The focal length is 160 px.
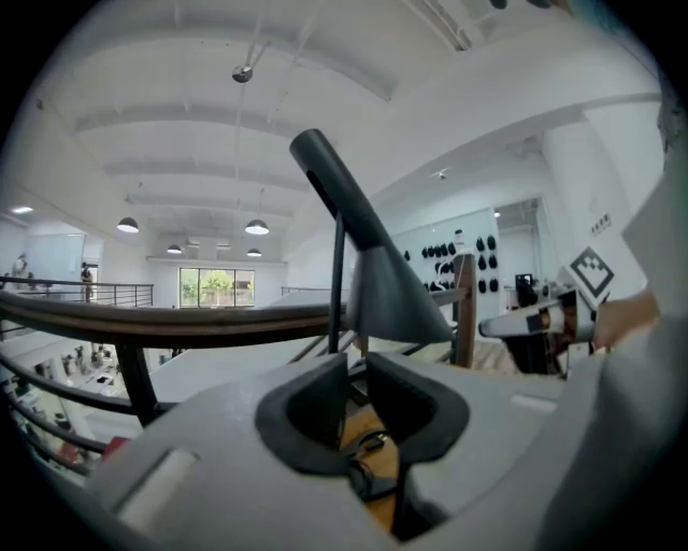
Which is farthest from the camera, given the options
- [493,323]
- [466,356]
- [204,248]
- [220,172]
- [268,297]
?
[268,297]

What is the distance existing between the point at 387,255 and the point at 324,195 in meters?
0.099

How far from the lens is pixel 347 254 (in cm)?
354.8

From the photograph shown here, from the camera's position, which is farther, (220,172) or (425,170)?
(220,172)

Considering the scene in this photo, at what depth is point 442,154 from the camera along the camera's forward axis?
1122mm

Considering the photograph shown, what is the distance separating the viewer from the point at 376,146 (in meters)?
1.827

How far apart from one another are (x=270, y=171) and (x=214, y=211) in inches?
95.41

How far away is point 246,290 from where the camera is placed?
5879mm

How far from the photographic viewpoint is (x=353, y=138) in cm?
235.6

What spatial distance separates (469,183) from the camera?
97.21 inches

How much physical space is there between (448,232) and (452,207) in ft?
1.728

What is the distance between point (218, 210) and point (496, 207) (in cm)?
673.3

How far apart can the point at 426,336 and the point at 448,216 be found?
3.552 meters

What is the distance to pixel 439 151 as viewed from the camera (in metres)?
1.142

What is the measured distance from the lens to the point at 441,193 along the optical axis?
295.6 cm

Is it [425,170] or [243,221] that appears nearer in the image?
[425,170]

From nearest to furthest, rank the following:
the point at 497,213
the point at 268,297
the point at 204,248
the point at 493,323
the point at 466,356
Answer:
the point at 493,323
the point at 466,356
the point at 497,213
the point at 204,248
the point at 268,297

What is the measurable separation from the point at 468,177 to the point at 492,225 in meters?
1.063

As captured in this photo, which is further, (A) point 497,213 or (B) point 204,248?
(B) point 204,248

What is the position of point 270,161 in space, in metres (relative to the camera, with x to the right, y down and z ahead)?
(-1.707, -2.370, 2.886)

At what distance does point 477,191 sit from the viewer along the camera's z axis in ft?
7.774

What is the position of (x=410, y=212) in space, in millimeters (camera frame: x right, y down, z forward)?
(1432, -1431, 3626)

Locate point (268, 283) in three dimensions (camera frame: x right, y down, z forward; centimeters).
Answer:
(-334.8, 45.6, 622.9)
